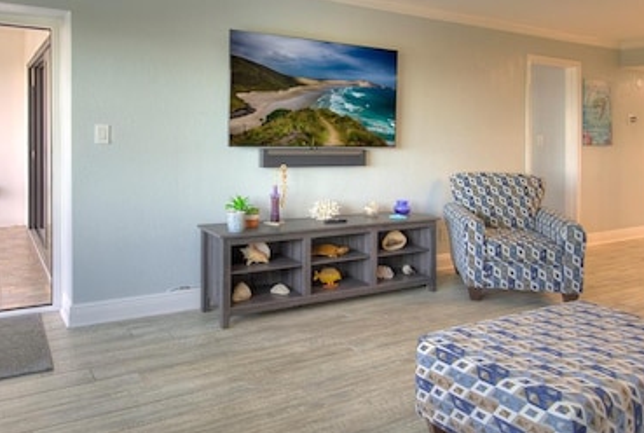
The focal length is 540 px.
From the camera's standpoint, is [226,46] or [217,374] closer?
[217,374]

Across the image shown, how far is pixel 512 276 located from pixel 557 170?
271cm

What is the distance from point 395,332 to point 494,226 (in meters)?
1.64

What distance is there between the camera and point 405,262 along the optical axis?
441cm

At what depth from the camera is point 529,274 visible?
3.90 m

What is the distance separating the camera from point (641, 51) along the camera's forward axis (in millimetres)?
6203

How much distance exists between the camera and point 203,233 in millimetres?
3586

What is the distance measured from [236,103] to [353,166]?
1.15 metres

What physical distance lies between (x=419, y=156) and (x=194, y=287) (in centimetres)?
231

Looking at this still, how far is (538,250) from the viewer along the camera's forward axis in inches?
153

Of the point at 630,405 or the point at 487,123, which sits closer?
the point at 630,405

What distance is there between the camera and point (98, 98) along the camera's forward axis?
3257 mm

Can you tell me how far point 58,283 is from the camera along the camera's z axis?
3553 mm

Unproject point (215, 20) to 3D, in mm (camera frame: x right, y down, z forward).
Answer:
(-746, -1367, 3635)

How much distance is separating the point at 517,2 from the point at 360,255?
2572 mm

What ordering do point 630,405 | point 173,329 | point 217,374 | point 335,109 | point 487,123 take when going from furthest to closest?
point 487,123 > point 335,109 > point 173,329 > point 217,374 > point 630,405

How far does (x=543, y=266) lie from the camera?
3.89 meters

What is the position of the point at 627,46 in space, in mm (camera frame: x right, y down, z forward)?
(3463, -1952, 6270)

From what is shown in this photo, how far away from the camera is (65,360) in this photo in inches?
109

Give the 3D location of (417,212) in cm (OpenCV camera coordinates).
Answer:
(84, -5, 483)

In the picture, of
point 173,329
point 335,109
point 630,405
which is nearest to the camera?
point 630,405

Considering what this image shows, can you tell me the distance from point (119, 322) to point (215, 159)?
1.26 metres

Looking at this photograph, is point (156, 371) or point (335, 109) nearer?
point (156, 371)
